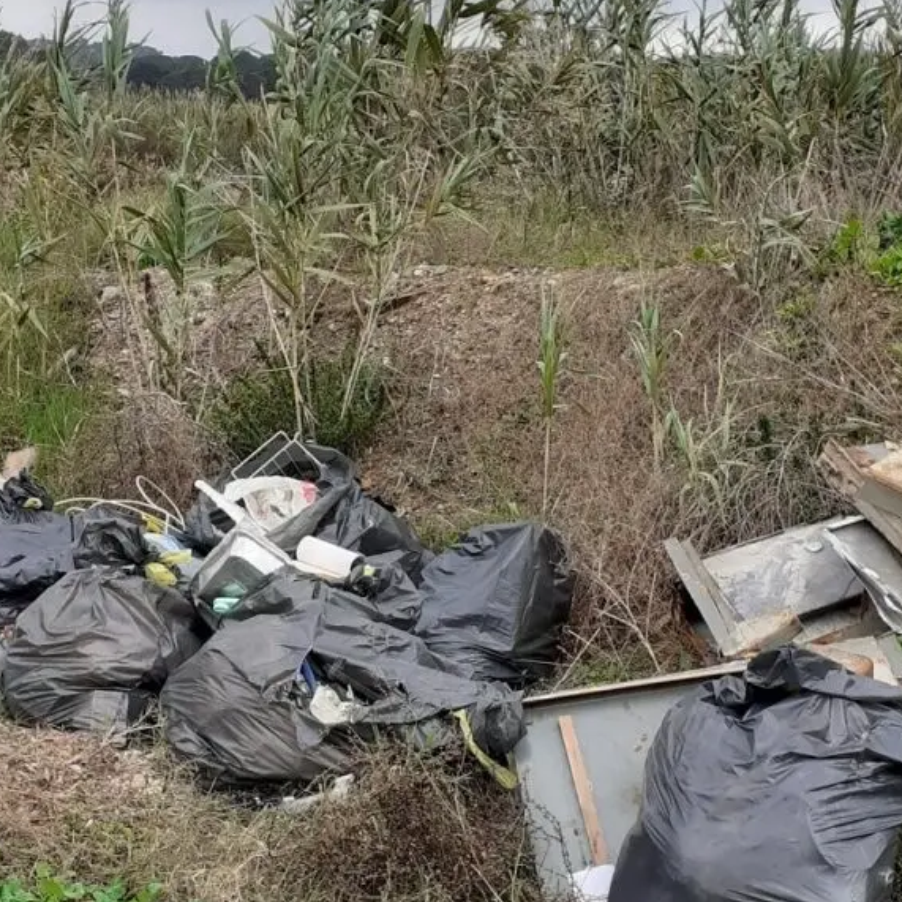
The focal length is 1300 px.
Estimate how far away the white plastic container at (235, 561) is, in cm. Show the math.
Endpoints: (193, 597), (273, 543)
True size ≈ 32.9 cm
Size in the image = √((273 - 193)² + (597 - 543)²) = 97 px
Distance from the camera = focal length × true size / size in the image = 1300 × 32.9 / 97 = 440.9 cm
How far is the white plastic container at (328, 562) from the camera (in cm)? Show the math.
Endpoints: (296, 546), (359, 571)
True size ≈ 24.0 cm
Size in the image = √((359 - 296)² + (571 - 546)²) = 68 px
Distance from the camera = focal length × true size / size in the image = 1300 × 24.0 / 68 = 458.8 cm
